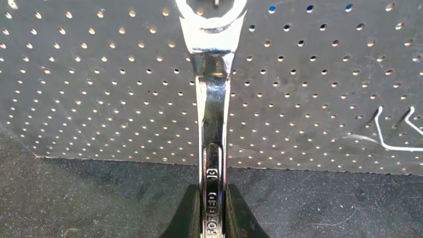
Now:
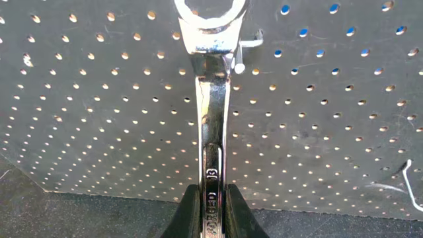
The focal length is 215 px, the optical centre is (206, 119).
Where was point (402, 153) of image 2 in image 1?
[374, 100]
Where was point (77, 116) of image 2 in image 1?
[65, 67]
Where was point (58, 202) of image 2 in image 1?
[50, 166]
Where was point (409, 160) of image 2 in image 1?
[380, 107]
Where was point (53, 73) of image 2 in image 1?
[39, 16]
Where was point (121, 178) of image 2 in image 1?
[111, 138]
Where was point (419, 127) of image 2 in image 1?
[387, 70]
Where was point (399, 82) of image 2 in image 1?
[368, 20]
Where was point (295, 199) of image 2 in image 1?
[279, 156]
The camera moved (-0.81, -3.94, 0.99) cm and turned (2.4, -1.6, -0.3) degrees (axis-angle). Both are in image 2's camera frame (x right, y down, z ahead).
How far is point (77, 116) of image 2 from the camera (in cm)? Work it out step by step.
Match in image 1: (65, 67)
Lens distortion: small
Corrected for the turn = (65, 67) rotated by (-2.4, 1.6, 0.3) degrees = (75, 77)
Parallax in y = 77 - 116 = -39 px
Pixels from centre = 77 - 119 = -42 px
Depth = (focal length * move down - pixels from centre * move ahead) / parallax = (215 * (-3.94) - (-42) * 0.99) / (-39) = (-847.1 - (-41.58)) / (-39) = -805.52 / (-39) = 20.7 cm
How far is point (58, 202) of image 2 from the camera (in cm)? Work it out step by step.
Match in image 1: (50, 166)
Lens distortion: small
Corrected for the turn = (50, 166) rotated by (-2.4, 1.6, 0.3) degrees = (57, 174)
Parallax in y = 174 - 202 = -28 px
Pixels from centre = 174 - 119 = 55 px
Depth = (focal length * move down - pixels from centre * move ahead) / parallax = (215 * (-3.94) - 55 * 0.99) / (-28) = (-847.1 - 54.45) / (-28) = -901.55 / (-28) = 32.2 cm
